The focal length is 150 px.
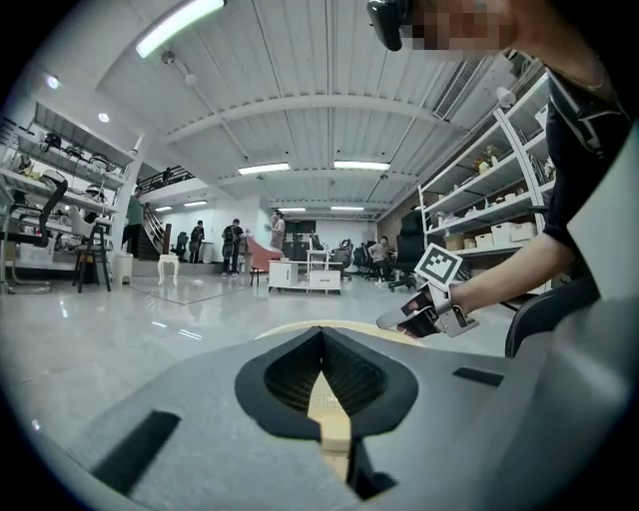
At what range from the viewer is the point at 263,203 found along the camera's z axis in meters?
4.758

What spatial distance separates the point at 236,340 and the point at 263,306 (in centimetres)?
64.0

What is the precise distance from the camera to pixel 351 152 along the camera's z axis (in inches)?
117.42

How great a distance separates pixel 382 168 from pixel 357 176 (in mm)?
907

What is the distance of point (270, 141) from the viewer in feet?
8.662

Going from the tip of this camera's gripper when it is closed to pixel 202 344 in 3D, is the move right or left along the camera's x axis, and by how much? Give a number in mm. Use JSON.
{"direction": "left", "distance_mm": 532}

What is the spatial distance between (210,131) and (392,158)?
393.5 centimetres

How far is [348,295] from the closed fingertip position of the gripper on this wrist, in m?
1.923

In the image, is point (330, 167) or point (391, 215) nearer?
point (330, 167)

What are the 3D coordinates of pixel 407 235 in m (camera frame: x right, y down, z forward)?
(1.625, -0.322, 2.528)

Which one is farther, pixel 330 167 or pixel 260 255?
pixel 330 167

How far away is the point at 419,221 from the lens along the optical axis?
9.863ft

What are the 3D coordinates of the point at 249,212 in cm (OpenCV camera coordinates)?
(-225.9, -130.4, 450.7)

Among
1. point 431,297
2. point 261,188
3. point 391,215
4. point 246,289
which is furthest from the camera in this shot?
point 391,215

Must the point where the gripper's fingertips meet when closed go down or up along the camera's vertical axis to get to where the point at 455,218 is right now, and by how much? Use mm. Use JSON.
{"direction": "up", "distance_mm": 591}

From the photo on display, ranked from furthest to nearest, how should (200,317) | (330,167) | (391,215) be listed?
(391,215), (330,167), (200,317)

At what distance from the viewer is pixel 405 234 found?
2.533 m

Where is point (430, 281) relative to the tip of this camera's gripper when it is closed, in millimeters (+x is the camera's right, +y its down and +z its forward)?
(192, 0, 122)

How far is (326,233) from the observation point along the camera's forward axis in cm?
513.1

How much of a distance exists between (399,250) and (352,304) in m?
1.695

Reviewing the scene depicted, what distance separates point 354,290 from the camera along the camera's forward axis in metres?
2.313

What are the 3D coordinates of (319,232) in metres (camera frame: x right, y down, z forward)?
(-0.013, -0.706, 5.134)

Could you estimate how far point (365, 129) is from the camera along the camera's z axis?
7.542ft

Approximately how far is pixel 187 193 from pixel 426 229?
6.863 m

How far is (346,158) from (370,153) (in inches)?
22.34

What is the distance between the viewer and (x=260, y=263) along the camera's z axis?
2.437m

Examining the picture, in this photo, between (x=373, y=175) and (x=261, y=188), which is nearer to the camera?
(x=373, y=175)
